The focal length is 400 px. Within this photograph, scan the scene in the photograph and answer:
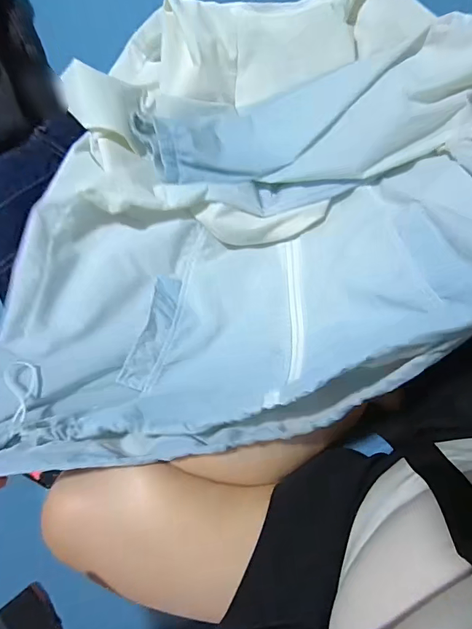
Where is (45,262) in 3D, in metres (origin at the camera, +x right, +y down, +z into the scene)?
(-0.186, -0.049, 0.440)

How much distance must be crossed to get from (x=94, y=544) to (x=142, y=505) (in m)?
0.054

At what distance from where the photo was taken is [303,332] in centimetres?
44.3

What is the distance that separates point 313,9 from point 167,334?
405 millimetres

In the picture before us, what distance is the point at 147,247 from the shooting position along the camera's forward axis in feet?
1.582

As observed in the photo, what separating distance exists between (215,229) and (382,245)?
0.648ft

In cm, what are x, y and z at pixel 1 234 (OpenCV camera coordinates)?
(-27.9, -9.3, 54.2)

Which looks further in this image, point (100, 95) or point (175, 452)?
point (100, 95)

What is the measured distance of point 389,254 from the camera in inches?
15.19

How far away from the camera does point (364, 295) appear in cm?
39.3

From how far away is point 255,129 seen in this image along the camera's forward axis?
510mm

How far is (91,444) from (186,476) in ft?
0.285

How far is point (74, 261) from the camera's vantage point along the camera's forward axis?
17.87 inches

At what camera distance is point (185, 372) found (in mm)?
441

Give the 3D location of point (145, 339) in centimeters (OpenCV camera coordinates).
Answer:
(-9.0, 3.0, 43.8)

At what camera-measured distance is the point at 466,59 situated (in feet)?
1.375

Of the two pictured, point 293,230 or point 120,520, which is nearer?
point 120,520

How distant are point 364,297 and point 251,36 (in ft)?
1.141

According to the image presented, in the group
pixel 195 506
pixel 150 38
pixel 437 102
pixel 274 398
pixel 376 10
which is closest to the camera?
pixel 274 398

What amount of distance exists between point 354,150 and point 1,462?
462 millimetres

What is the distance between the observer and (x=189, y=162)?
48.1cm

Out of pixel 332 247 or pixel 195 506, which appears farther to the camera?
pixel 332 247

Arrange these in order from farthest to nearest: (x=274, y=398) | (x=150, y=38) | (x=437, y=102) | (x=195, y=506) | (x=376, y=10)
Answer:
(x=150, y=38) → (x=376, y=10) → (x=437, y=102) → (x=195, y=506) → (x=274, y=398)
